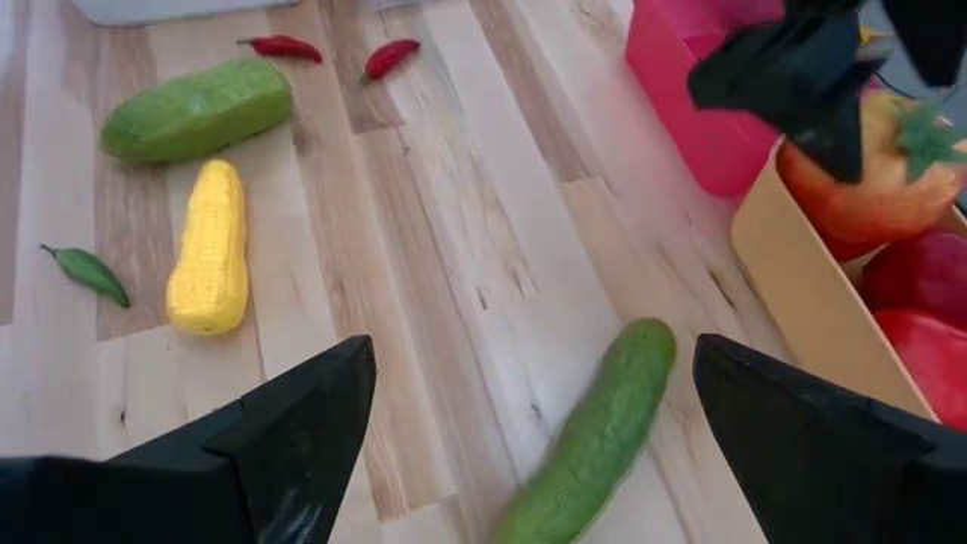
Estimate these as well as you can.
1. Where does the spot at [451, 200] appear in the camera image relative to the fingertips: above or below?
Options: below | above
above
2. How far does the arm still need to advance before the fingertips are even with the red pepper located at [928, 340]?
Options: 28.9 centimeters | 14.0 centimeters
14.0 centimeters
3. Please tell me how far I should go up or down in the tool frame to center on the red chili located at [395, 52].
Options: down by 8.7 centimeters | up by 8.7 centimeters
up by 8.7 centimeters
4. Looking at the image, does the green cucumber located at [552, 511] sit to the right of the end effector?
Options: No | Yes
Yes
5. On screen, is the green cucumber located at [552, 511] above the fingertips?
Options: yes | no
no
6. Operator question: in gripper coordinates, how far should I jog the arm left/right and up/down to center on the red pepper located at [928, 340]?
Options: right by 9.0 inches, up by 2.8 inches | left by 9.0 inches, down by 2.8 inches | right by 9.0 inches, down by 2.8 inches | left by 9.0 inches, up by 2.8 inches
right by 9.0 inches, down by 2.8 inches
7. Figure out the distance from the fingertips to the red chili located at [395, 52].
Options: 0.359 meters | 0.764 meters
0.359 meters
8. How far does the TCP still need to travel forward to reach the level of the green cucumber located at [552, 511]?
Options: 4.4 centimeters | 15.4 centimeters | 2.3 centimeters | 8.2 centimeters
8.2 centimeters
